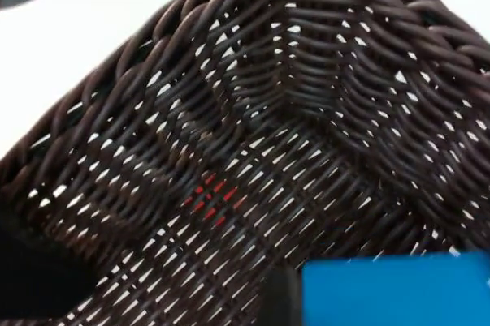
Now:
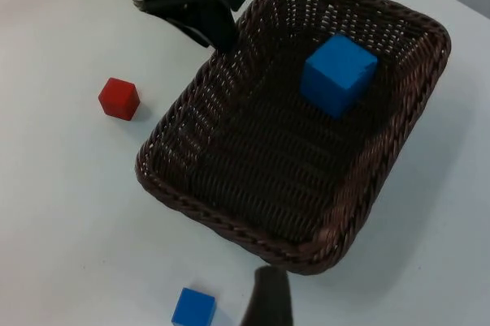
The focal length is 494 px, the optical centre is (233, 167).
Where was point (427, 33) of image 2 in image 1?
out of view
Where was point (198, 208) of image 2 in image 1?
out of view
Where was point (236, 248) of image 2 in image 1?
out of view
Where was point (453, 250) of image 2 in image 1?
out of view
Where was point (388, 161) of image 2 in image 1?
out of view
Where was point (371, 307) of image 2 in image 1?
out of view
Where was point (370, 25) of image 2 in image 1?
out of view
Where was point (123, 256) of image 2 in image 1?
out of view
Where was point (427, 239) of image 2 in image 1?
out of view
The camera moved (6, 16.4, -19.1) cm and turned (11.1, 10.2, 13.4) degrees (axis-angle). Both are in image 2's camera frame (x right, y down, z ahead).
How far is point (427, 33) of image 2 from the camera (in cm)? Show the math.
In image 1: out of view, so can't triangulate
Estimated depth ~ 48.6 cm
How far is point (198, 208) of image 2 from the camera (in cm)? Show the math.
In image 1: out of view, so can't triangulate
Estimated depth ~ 40.2 cm
